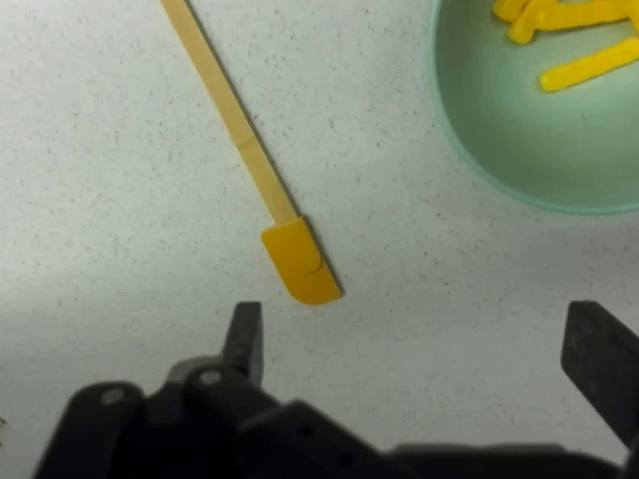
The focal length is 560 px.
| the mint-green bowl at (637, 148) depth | 12.2 in |
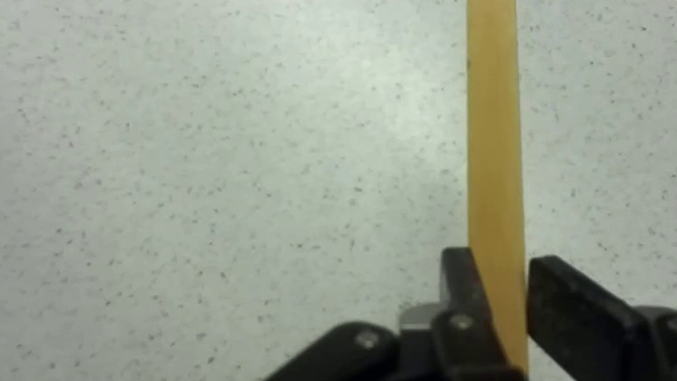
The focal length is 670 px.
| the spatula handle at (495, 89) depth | 6.7 in |
